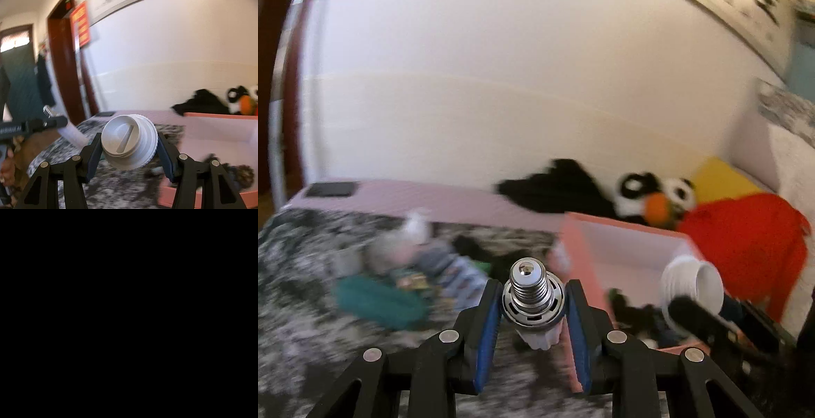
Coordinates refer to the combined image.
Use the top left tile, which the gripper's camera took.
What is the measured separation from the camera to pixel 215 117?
0.337m

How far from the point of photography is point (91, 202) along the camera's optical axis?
240 mm

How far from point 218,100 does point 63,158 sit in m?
0.929

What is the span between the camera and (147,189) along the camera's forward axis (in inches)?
10.62

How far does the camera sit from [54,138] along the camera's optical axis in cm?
163.9

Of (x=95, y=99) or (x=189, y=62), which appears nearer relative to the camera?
(x=189, y=62)

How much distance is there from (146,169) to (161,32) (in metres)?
0.753

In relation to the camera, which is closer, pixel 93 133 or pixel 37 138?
pixel 93 133

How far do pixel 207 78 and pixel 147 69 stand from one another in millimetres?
410

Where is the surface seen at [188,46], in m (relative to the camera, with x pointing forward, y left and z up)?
(0.571, -0.362, 0.356)

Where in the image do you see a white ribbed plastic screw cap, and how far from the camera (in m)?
(129, 141), 0.083 m

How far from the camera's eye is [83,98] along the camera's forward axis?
1.088m

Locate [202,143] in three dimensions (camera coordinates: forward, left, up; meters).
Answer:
(0.379, -0.295, -0.155)

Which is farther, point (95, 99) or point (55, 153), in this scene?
point (95, 99)

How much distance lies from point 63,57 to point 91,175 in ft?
6.567

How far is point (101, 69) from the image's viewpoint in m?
0.995

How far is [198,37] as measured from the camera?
0.513m

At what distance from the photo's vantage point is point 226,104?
53.0 cm
